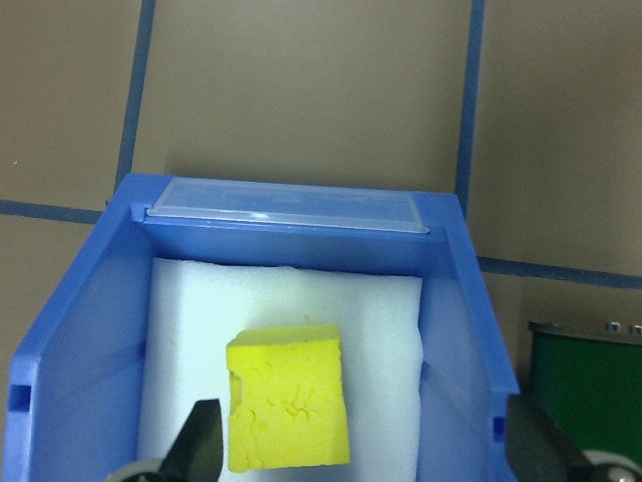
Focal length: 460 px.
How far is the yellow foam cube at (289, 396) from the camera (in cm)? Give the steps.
Physical span ≈ 5.5 cm
Edges: (232, 401), (342, 392)
Span in pixels = √((342 - 232)² + (401 - 392)²) = 110 px
Depth = focal length · physical span / span in pixels = 460 · 5.5 / 110 = 23.0 cm
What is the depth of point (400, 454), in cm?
28.7
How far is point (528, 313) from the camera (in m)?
0.323
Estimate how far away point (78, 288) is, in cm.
21.3
